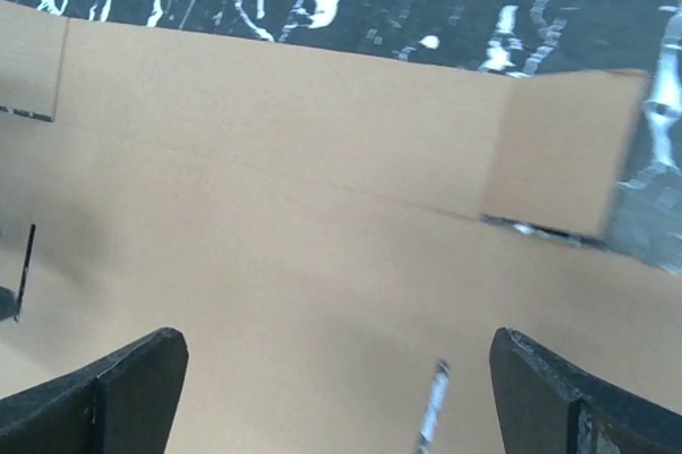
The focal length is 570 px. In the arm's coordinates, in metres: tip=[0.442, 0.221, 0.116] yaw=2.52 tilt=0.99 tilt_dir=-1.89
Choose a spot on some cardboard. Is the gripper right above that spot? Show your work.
Cardboard: at (252, 185)
Spot straight below the gripper: (439, 325)
Error right in the picture ≈ -0.092 m
Error up in the picture ≈ 0.067 m
Picture right, in the arm's axes = (cos(yaw), sin(yaw)) = (cos(2.52), sin(2.52)) = (-0.813, 0.582)
Picture up, in the arm's axes = (-sin(yaw), cos(yaw)) = (-0.582, -0.813)
Move = error right × picture right + error up × picture up = -0.092 × (-0.813, 0.582) + 0.067 × (-0.582, -0.813) = (0.036, -0.108) m
New position = tip + move = (0.442, 0.221) + (0.036, -0.108) = (0.478, 0.113) m
Distance to move = √(0.036² + (-0.108)²) = 0.114 m
Lined up (within 0.02 m)? 0.114 ≥ 0.02, so no
